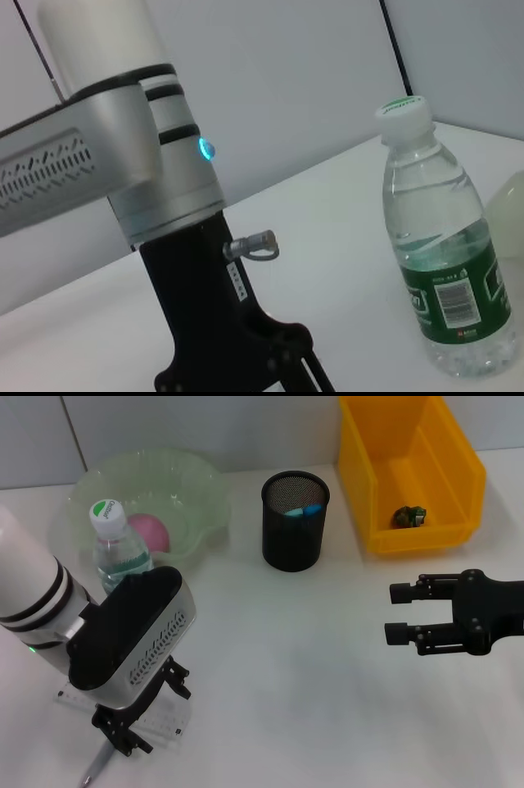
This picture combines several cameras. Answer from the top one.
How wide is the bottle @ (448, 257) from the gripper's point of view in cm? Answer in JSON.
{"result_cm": 5.9}

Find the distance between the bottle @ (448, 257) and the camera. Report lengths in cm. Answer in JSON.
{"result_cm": 44.1}

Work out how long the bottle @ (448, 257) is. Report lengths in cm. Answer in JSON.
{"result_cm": 18.5}

